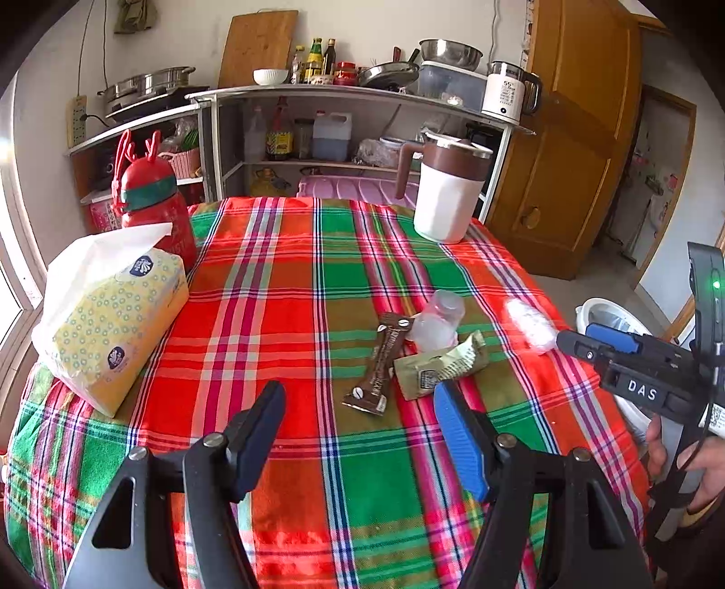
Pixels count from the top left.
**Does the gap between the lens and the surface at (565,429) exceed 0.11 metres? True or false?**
true

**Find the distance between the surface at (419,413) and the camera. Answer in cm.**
17.3

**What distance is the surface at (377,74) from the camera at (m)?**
0.664

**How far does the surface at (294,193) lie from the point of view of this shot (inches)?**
45.6

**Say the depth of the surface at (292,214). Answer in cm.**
34.7

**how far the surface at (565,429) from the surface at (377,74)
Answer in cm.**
100.4

